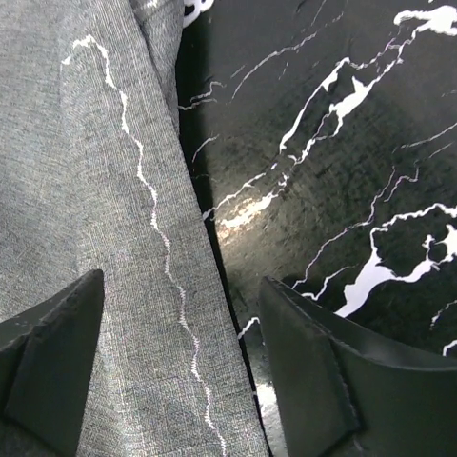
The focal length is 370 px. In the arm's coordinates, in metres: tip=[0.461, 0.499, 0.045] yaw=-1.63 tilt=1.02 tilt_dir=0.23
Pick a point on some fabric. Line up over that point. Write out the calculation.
Fabric: at (28, 157)
Going straight down, the gripper lands at: (200, 278)
Error right in the picture ≈ -0.108 m
Error up in the picture ≈ 0.073 m
Picture right, in the arm's axes = (cos(yaw), sin(yaw)) = (cos(-1.63), sin(-1.63)) = (-0.059, -0.998)
Picture up, in the arm's axes = (-sin(yaw), cos(yaw)) = (0.998, -0.059)
Move = error right × picture right + error up × picture up = -0.108 × (-0.059, -0.998) + 0.073 × (0.998, -0.059) = (0.079, 0.103) m
New position = tip + move = (0.461, 0.499) + (0.079, 0.103) = (0.540, 0.602) m
Distance to move = √(0.079² + 0.103²) = 0.130 m
Lined up already (within 0.02 m)? 0.130 ≥ 0.02, so no
